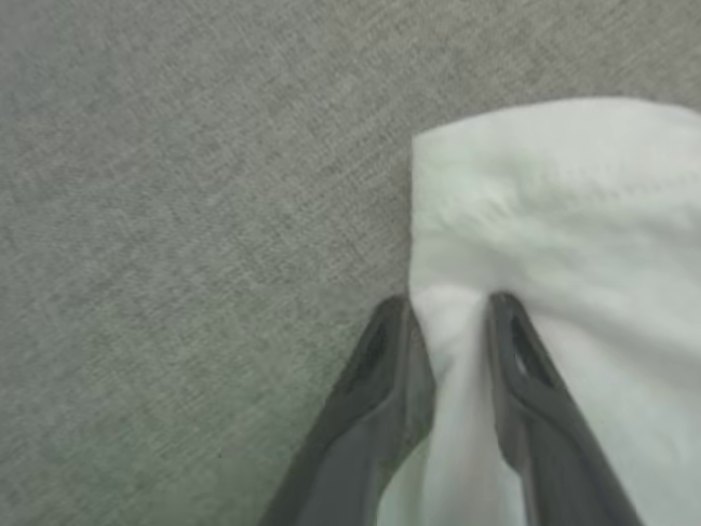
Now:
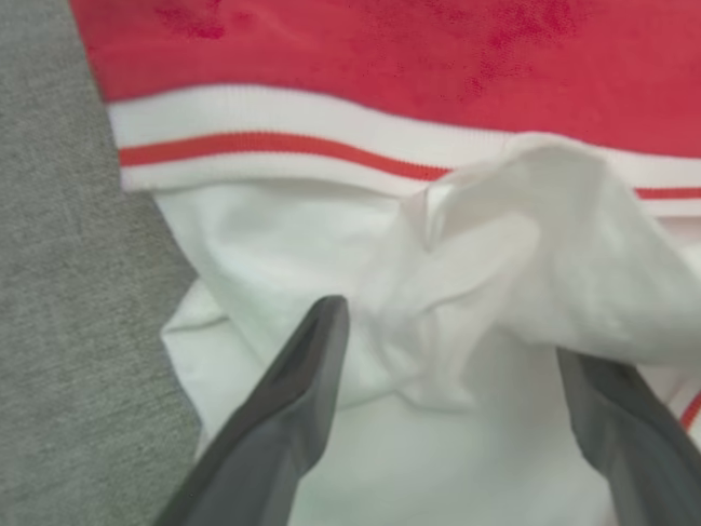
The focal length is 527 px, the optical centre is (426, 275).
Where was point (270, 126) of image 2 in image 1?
out of view
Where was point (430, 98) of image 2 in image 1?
out of view
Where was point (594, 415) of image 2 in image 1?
on the gripper
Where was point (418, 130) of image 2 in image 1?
out of view
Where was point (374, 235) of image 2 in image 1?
out of view
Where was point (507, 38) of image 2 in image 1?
out of view
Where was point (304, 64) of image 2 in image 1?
out of view
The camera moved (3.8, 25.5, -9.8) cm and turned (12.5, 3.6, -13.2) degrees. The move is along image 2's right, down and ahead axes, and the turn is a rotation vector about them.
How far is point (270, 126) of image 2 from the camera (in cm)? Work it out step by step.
In image 1: out of view, so can't triangulate
Estimated depth ≈ 10.6 cm
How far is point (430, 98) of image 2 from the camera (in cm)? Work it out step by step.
In image 1: out of view, so can't triangulate
Estimated depth ≈ 12.4 cm
